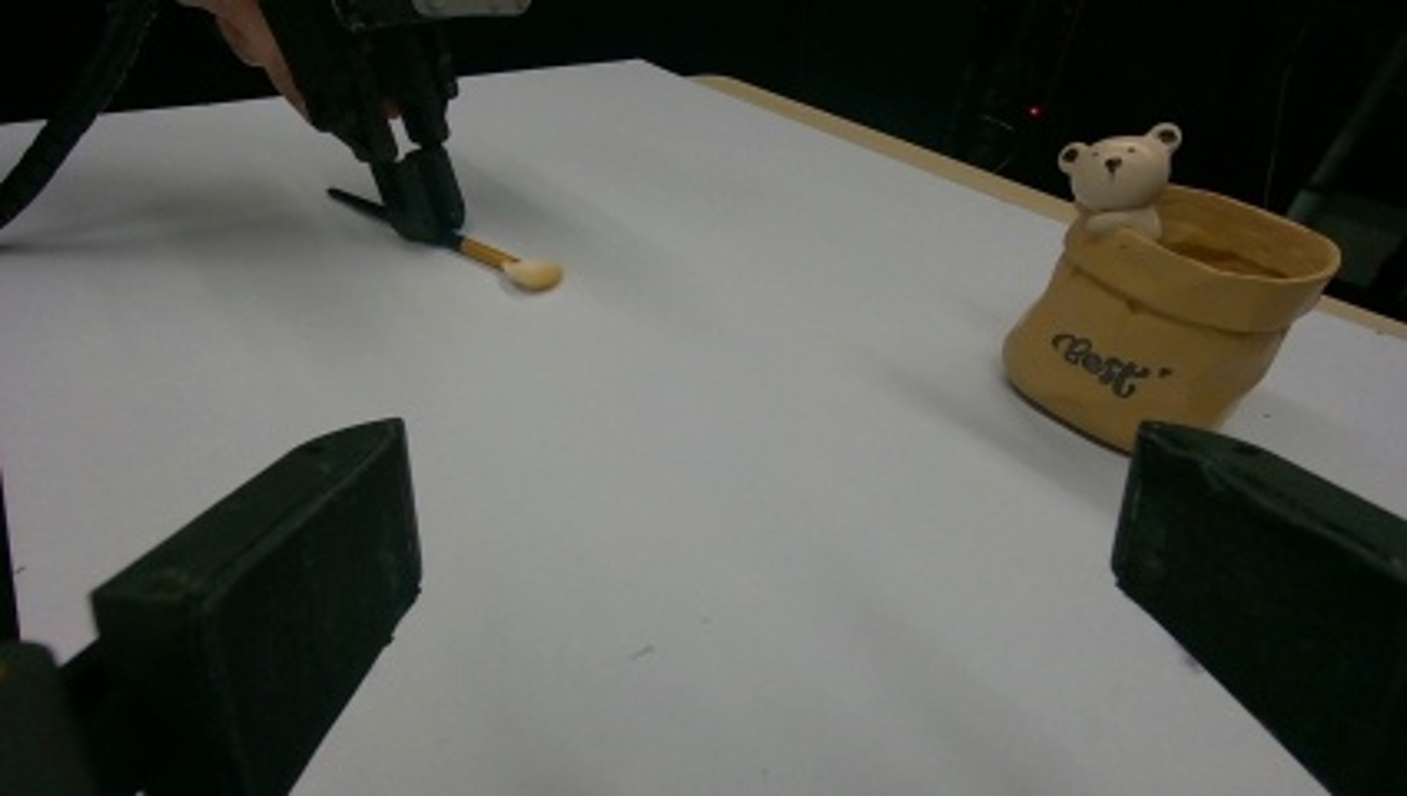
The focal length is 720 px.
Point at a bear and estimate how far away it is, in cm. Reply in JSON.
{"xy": [1116, 167], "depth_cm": 22.7}
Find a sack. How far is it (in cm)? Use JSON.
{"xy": [1146, 339], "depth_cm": 23.8}
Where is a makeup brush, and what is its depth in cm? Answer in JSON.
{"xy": [535, 273], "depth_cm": 32.9}
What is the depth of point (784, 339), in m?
0.312
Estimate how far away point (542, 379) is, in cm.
27.6
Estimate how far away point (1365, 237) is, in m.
1.299
